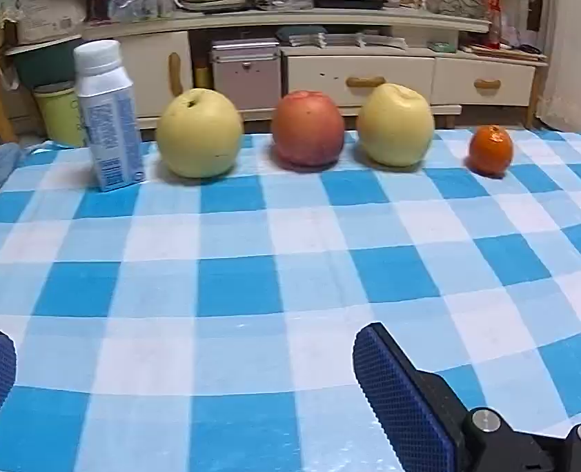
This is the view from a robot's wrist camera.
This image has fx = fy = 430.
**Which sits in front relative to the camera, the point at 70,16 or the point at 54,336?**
the point at 54,336

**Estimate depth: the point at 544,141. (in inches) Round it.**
20 inches

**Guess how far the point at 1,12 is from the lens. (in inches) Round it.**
37 inches

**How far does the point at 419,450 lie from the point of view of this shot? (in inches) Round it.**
3 inches

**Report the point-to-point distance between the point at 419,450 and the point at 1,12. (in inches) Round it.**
56 inches

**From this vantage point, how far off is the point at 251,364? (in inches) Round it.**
9 inches

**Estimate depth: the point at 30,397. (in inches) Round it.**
8 inches

